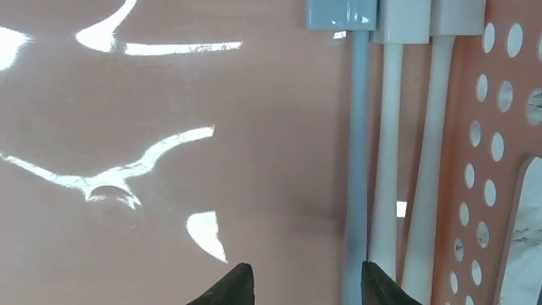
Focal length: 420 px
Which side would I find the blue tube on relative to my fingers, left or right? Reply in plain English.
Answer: With respect to the fingers, the blue tube is located on the right.
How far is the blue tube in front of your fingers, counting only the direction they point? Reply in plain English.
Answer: For the fingertips to be even with the blue tube, the arm must advance 3.0 cm.
